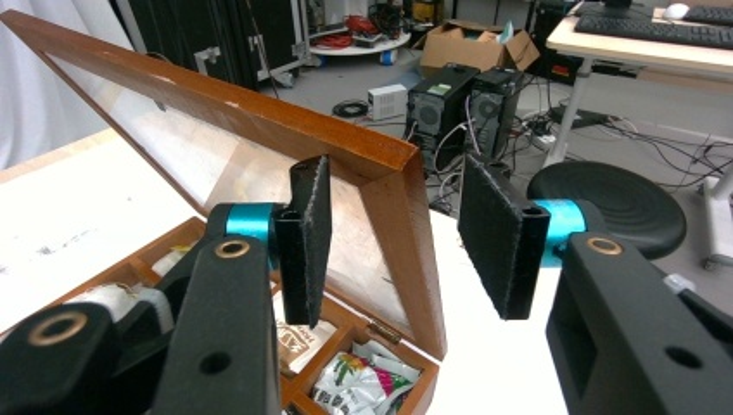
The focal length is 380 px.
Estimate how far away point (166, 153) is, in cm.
27.7
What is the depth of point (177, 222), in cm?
42.7
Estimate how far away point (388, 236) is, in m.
0.143
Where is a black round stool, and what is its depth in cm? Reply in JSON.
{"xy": [642, 213], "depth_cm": 76.5}
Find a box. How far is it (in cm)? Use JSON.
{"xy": [462, 42], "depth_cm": 231.1}
